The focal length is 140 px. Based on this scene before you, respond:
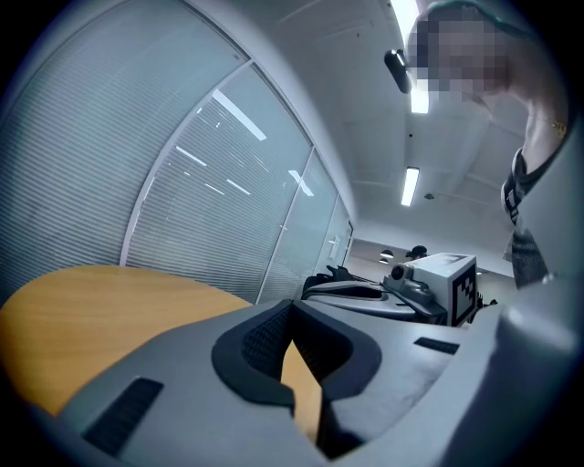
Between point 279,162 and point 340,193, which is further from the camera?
point 340,193

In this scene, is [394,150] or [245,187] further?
[394,150]

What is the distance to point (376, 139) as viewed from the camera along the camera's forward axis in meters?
1.931

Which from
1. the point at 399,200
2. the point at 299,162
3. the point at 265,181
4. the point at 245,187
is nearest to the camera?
the point at 245,187

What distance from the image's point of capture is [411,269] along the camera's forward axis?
0.130m

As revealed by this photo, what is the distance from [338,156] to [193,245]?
2303mm

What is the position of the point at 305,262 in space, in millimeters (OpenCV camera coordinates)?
(178, 384, 1821)

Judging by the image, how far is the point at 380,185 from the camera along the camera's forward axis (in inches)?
112.97

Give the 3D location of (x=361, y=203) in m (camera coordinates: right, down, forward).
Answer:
(2.053, -0.882, 3.756)

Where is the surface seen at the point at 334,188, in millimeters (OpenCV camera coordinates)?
(694, -745, 2142)

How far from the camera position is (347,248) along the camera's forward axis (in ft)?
11.937

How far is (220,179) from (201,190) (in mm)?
143

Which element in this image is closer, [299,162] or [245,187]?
[245,187]

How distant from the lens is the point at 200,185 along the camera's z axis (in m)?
0.696

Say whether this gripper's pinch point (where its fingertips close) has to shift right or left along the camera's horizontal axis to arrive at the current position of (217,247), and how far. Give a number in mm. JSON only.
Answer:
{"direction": "left", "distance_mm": 506}

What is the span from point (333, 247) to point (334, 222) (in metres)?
0.526

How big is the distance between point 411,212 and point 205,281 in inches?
185.31

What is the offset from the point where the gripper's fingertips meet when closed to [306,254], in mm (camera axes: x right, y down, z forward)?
(180, 216, 1694)

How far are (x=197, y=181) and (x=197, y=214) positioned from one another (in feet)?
0.630

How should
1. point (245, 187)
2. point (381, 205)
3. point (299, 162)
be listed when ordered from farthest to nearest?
point (381, 205)
point (299, 162)
point (245, 187)

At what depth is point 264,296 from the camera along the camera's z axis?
51.16 inches

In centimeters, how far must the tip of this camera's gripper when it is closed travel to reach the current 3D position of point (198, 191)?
85.9

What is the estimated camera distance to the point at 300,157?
4.405 feet

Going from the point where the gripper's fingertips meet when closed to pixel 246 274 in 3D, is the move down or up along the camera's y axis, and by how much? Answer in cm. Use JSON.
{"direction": "down", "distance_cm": 28.4}

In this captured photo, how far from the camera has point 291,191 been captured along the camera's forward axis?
1.339m

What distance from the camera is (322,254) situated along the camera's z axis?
7.415 feet

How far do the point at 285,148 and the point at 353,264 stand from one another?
4.795 meters
